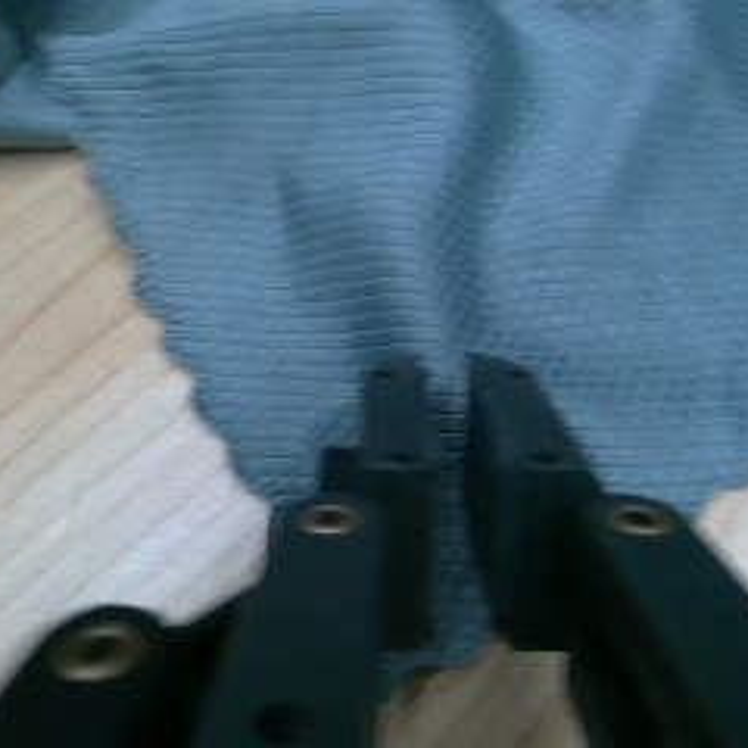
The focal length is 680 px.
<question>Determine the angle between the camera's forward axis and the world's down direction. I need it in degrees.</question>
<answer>25 degrees</answer>
